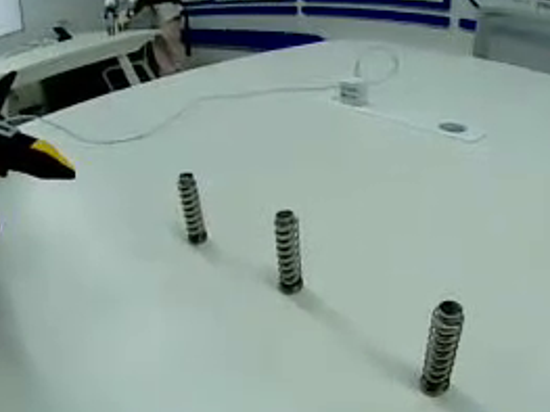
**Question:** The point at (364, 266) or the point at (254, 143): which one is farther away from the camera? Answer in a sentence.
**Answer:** Of the point at (364, 266) and the point at (254, 143), the one farther from the camera is the point at (254, 143).

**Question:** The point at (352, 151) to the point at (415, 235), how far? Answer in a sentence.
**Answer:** The direct distance between the point at (352, 151) and the point at (415, 235) works out to 182 mm.

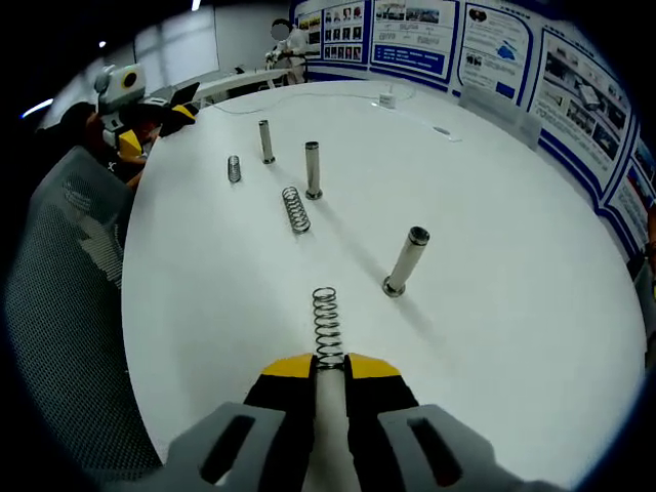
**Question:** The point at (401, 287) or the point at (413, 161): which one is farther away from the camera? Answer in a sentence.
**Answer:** Of the point at (401, 287) and the point at (413, 161), the one farther from the camera is the point at (413, 161).

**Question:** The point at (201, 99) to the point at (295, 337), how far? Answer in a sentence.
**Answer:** The direct distance between the point at (201, 99) and the point at (295, 337) works out to 2221 mm.

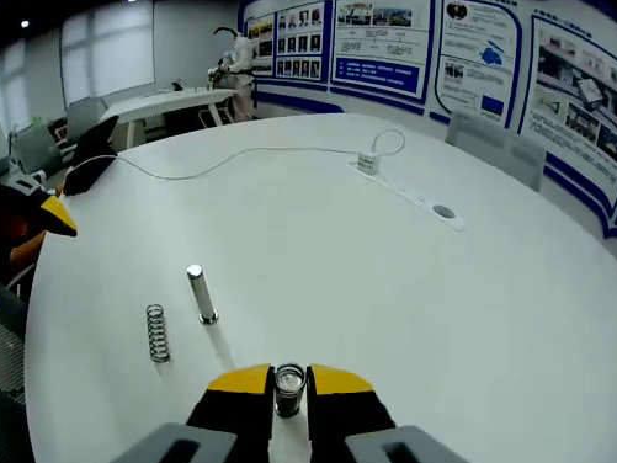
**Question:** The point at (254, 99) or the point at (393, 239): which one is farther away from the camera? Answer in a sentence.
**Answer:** Of the point at (254, 99) and the point at (393, 239), the one farther from the camera is the point at (254, 99).

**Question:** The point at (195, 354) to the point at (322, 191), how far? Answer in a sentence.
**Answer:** The direct distance between the point at (195, 354) and the point at (322, 191) works out to 302 mm.

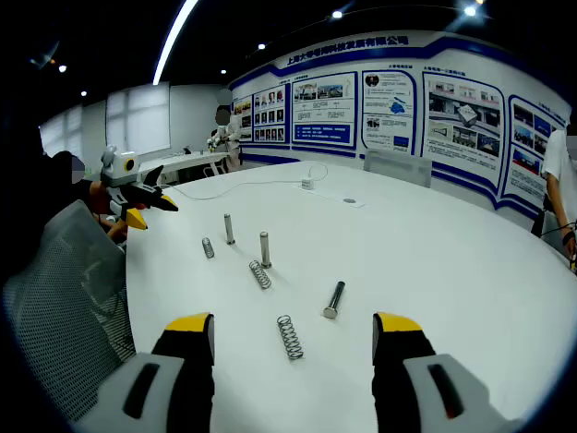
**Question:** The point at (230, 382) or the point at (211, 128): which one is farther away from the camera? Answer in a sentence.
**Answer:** Of the point at (230, 382) and the point at (211, 128), the one farther from the camera is the point at (211, 128).

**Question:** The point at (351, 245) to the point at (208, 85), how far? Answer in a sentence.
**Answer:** The direct distance between the point at (351, 245) and the point at (208, 85) works out to 5154 mm.

